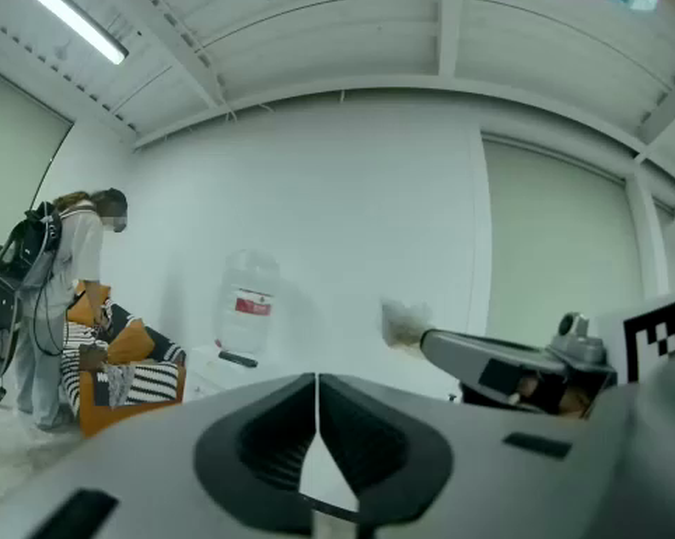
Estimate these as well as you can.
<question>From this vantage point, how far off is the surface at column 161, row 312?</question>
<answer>About 130.4 cm</answer>
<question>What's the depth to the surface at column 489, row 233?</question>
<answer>About 98.4 cm</answer>
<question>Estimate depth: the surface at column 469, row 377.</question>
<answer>About 12.1 cm</answer>
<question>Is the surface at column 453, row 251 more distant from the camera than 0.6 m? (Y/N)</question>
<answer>Y</answer>
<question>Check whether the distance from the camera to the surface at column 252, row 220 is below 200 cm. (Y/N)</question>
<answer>Y</answer>
